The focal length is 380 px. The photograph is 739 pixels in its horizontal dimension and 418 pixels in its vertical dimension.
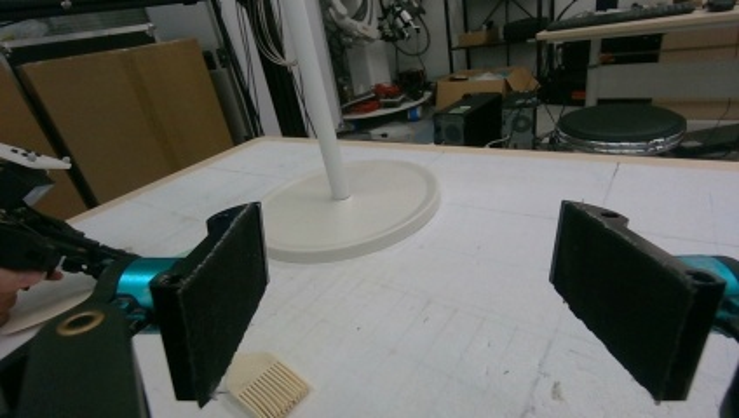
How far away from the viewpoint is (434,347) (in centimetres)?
22.5

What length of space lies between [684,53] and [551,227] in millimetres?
2201

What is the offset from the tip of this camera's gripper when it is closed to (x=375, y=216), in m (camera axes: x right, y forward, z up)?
(-0.004, 0.246, -0.002)

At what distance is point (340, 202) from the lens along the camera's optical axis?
0.398 meters

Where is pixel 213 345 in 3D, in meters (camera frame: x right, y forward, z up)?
(-0.031, 0.074, -0.027)

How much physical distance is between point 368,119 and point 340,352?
9.956 ft

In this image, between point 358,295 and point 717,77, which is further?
point 717,77

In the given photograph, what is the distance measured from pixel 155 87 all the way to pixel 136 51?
0.180 meters

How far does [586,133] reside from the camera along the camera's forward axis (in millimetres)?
1037

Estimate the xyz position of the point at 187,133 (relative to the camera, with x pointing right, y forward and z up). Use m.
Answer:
(-0.997, 2.059, 0.408)

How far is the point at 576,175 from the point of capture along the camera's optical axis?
0.380 meters

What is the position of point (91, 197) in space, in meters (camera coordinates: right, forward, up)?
(-1.337, 1.804, 0.049)

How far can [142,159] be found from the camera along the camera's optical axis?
1914 millimetres

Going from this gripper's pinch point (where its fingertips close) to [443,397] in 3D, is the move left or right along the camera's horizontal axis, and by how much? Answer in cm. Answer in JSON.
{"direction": "right", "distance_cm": 2.9}

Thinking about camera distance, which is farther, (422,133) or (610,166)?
(422,133)

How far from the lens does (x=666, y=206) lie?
0.307 meters

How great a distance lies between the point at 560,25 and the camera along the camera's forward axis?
1.456m

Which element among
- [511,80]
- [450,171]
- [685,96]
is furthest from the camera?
[511,80]

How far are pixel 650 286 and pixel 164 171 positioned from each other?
226.0 cm

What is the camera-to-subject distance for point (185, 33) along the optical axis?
2.256 metres

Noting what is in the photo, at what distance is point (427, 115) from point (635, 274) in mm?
3216

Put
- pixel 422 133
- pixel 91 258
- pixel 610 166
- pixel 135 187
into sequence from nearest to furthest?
pixel 91 258 < pixel 610 166 < pixel 135 187 < pixel 422 133

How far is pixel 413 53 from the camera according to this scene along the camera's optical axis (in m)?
3.580

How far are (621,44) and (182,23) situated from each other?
2.542 meters

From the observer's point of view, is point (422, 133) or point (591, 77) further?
point (422, 133)

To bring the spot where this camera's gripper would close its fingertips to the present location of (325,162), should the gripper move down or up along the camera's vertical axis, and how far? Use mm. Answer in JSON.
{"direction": "up", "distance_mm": 53}

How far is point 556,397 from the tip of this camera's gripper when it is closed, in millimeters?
139
